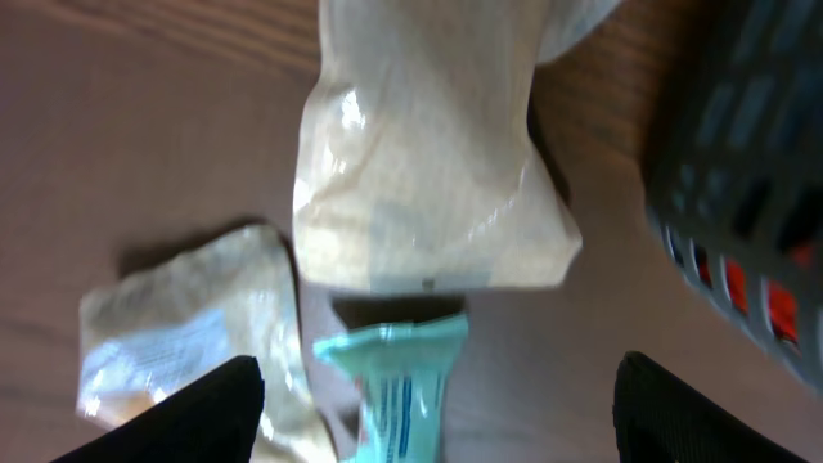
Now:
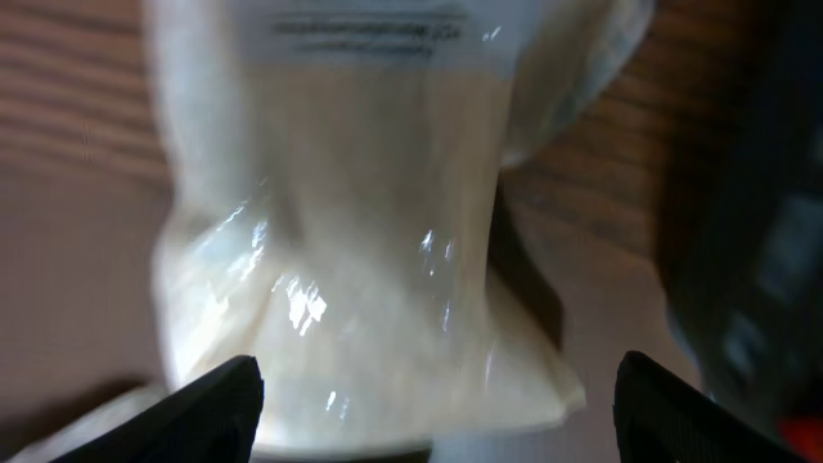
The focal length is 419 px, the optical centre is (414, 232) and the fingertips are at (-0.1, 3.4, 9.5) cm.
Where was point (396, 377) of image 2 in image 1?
[458, 204]
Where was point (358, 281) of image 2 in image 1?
[442, 125]
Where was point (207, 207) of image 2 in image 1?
[343, 79]
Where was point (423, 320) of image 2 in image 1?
[481, 152]
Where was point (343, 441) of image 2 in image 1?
[410, 262]
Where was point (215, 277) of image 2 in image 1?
[341, 128]
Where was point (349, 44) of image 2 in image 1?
out of view
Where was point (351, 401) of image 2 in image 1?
[422, 226]
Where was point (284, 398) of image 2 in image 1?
[376, 221]
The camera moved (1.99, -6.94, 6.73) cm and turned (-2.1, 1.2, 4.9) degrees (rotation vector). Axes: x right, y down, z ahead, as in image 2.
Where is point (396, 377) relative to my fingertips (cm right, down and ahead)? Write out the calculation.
In image 1: (458, 204)
Lens distortion: small
Corrected for the turn = (458, 204) rotated by (2.1, -1.2, -4.9) degrees = (446, 185)
Disparity in y = 185 - 377 = -192 px
Pixels from centre = 185 - 232 = -47 px
Depth = (focal length * move down - pixels from centre * move ahead) / disparity = (419 * (-6.94) - (-47) * 6.73) / (-192) = (-2907.86 - (-316.31)) / (-192) = -2591.55 / (-192) = 13.5 cm
Right of the camera = (x - centre x) * depth / focal length = (396 - 414) * 13.5 / 419 = -0.6 cm
Down from the camera = (y - centre y) * depth / focal length = (377 - 232) * 13.5 / 419 = 4.7 cm
From the fingertips = (right, down, depth) - fingertips = (-0.6, 4.7, 13.5) - (-0.1, 3.4, 9.5) = (-0.5, 1.3, 4.0) cm
If I closed now, would that point be between the fingertips? no
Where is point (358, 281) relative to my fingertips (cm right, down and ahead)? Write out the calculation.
In image 1: (442, 125)
Lens distortion: small
Corrected for the turn = (442, 125) rotated by (2.1, -1.2, -4.9) degrees = (423, 107)
Disparity in y = 107 - 281 = -174 px
Pixels from centre = 107 - 232 = -125 px
Depth = (focal length * move down - pixels from centre * move ahead) / disparity = (419 * (-6.94) - (-125) * 6.73) / (-174) = (-2907.86 - (-841.25)) / (-174) = -2066.61 / (-174) = 11.9 cm
Right of the camera = (x - centre x) * depth / focal length = (358 - 414) * 11.9 / 419 = -1.6 cm
Down from the camera = (y - centre y) * depth / focal length = (281 - 232) * 11.9 / 419 = 1.4 cm
From the fingertips = (right, down, depth) - fingertips = (-1.6, 1.4, 11.9) - (-0.1, 3.4, 9.5) = (-1.5, -2.0, 2.4) cm
If I closed now, would that point be between the fingertips? no
